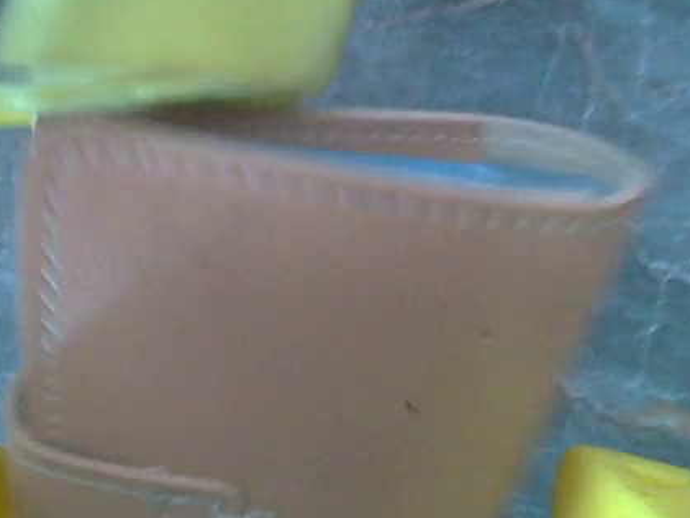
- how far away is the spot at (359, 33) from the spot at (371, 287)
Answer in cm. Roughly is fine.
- 13 cm
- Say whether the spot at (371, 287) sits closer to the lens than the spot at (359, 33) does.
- yes
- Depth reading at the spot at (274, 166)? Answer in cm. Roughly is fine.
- 6 cm
